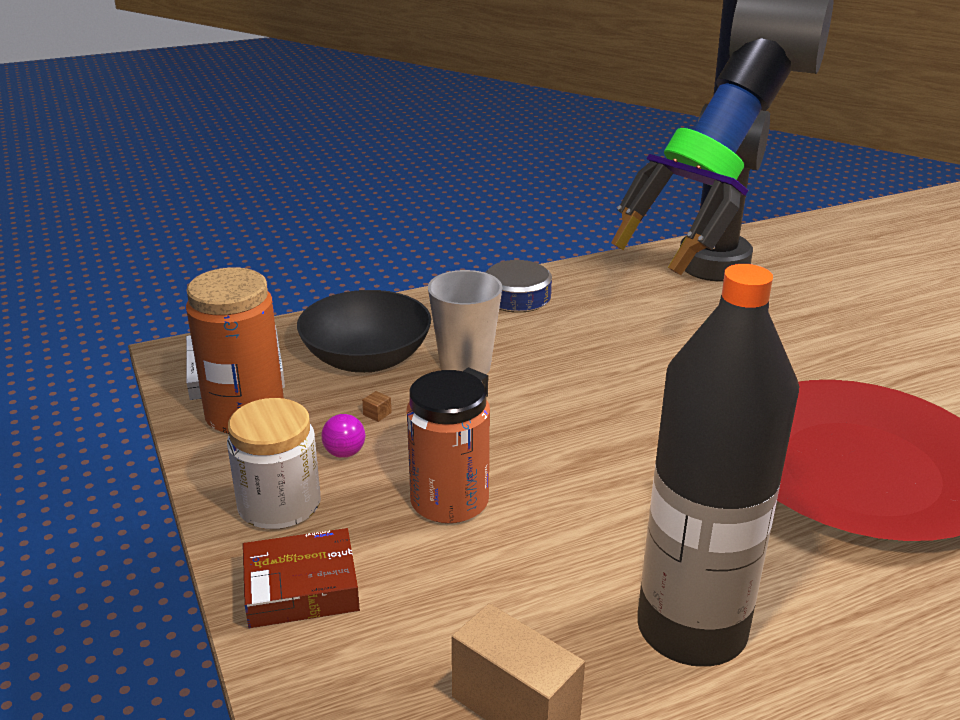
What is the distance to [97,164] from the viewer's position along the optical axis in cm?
358.3

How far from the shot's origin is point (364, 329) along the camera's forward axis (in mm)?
1180

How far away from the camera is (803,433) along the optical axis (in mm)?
1013

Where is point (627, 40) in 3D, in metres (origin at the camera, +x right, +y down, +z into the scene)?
(0.605, -1.310, 4.097)

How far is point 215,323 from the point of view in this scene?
0.94m

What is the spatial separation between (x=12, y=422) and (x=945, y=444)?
194.0 centimetres

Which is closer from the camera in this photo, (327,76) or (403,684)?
(403,684)

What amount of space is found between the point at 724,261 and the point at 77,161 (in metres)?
2.98

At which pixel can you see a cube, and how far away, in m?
(376, 406), 1.024 m

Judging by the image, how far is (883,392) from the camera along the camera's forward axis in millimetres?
1048

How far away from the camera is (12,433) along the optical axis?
2.18 metres

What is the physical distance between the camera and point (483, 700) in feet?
2.33

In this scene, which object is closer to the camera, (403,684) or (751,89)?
(403,684)

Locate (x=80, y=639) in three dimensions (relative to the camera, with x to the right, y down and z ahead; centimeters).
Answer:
(-67.2, 47.0, 168.1)

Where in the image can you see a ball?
[343,435]

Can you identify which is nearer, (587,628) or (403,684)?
(403,684)

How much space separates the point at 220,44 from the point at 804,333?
4.47 meters

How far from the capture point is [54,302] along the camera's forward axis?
2.70 m

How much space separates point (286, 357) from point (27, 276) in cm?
200.3
